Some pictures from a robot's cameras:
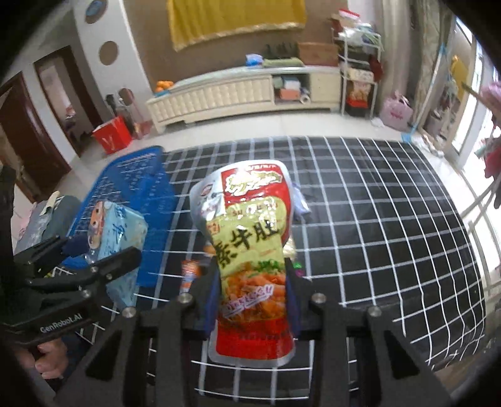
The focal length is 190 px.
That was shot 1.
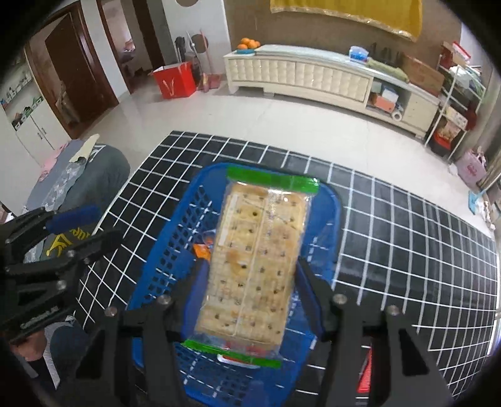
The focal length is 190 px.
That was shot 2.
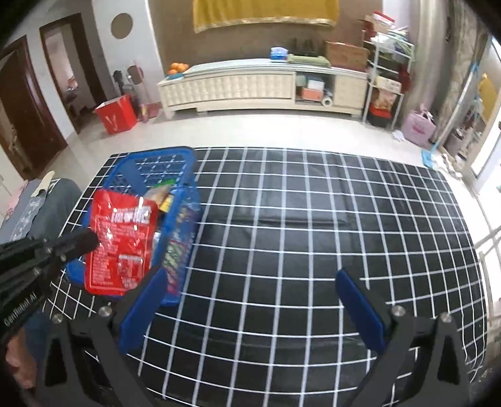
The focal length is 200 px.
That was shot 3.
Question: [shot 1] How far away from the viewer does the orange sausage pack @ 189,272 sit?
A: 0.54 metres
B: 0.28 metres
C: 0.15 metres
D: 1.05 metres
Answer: B

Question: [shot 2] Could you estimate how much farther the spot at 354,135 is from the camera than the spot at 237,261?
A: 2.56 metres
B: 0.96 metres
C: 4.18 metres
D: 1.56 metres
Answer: B

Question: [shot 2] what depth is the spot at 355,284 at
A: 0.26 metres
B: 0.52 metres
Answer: A

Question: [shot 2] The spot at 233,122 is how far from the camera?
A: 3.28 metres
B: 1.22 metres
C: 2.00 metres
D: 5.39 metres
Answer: B

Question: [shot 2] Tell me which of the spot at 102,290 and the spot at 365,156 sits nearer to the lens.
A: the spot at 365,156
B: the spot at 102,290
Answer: B

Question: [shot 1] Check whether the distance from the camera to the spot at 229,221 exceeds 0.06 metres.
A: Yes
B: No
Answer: A

